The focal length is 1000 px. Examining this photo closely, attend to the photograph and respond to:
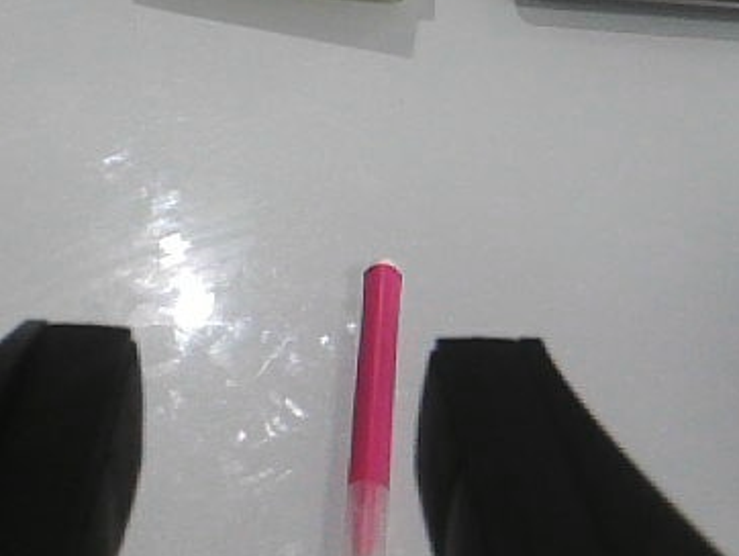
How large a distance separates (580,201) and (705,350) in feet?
0.277

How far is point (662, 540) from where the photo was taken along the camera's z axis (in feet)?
0.283

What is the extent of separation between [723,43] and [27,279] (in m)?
0.374

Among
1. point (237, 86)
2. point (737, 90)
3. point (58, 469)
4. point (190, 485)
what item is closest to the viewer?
point (58, 469)

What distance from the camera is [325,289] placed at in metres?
0.432

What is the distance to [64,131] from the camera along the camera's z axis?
1.499 feet

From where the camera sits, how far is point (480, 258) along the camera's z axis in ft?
1.475

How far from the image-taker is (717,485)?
409 millimetres

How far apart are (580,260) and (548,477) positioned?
14.59 inches

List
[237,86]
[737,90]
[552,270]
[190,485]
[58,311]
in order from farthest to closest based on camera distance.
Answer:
[737,90], [237,86], [552,270], [58,311], [190,485]

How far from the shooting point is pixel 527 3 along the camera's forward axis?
539mm

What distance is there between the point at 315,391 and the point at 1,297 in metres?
0.136

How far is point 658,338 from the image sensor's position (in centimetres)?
44.0

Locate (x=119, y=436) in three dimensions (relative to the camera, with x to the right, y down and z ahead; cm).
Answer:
(-2.5, 1.6, 10.2)

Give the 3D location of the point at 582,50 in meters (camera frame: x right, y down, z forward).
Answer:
(0.111, -0.119, 0.525)

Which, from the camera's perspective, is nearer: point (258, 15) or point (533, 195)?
point (533, 195)

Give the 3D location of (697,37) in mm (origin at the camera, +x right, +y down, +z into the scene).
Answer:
(174, -128, 539)

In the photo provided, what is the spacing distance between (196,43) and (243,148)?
0.234 ft

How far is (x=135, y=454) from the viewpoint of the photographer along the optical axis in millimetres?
116

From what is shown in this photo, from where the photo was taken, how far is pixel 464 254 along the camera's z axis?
45.0 centimetres

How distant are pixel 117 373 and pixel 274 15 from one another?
43.3 cm

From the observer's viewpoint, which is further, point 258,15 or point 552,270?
point 258,15

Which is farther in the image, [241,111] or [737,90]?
[737,90]
